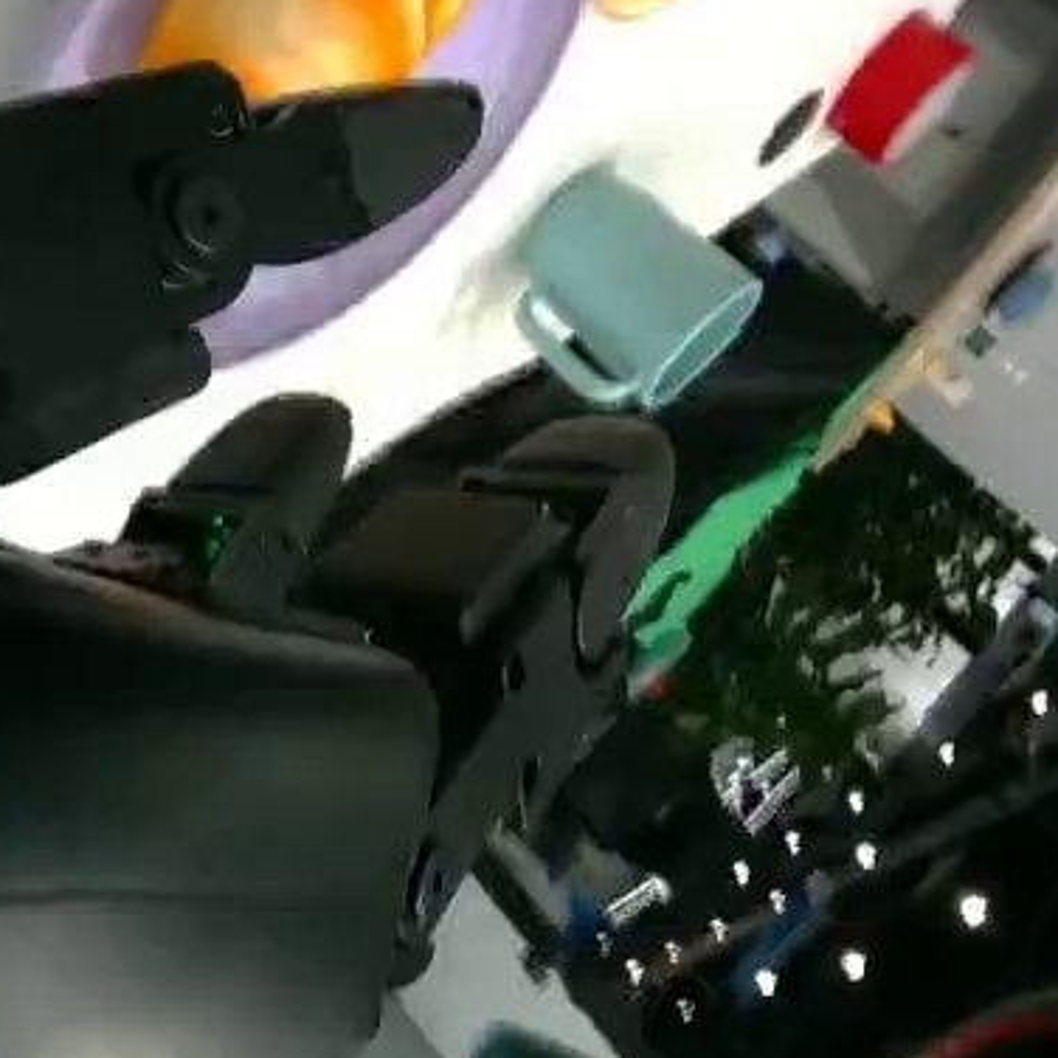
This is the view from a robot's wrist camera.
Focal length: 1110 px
**Question:** I'd like to know the width of the mug. Give it in mm.
**Answer:** 111 millimeters

